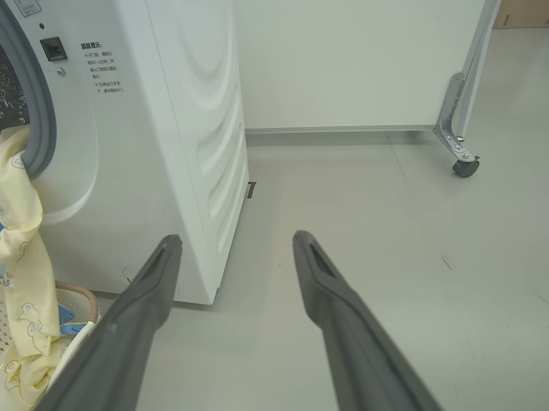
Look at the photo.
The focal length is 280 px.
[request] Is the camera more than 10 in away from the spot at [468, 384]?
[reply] Yes.
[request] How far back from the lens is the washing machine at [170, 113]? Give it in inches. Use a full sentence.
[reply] The washing machine at [170, 113] has a depth from the camera of 12.4 in.
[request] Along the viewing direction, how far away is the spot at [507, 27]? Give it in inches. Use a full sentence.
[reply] Looking through the camera, the spot at [507, 27] is about 82.2 in away.
